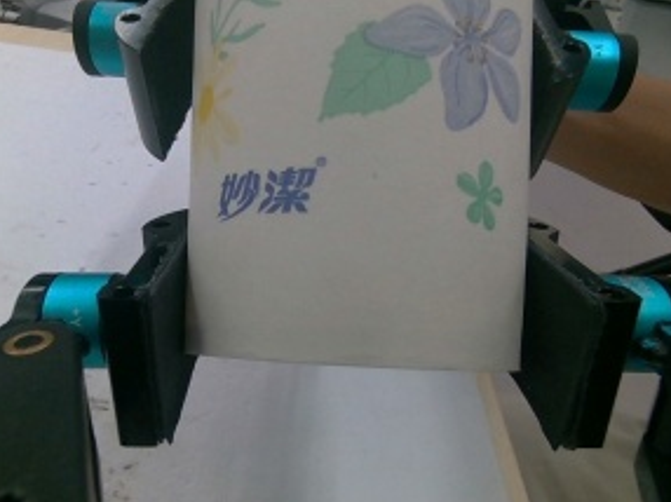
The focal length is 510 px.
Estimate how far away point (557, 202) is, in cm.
175.1
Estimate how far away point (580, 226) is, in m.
1.65
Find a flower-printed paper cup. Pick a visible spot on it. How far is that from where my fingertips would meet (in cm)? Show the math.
Where the fingertips would meet: at (341, 275), depth ≈ 11.4 cm
Flower-printed paper cup: at (362, 113), depth ≈ 7.3 cm
Ahead = object depth - fingertip depth = 7.3 - 11.4 = -4.1 cm
Right of the fingertips ≈ 0.0 cm
Down from the fingertips ≈ -2.6 cm
Distance = √(ahead² + right² + down²) = √((-4.1)² + 0.0² + (-2.6)²) = 4.9 cm
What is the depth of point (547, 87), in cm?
9.8
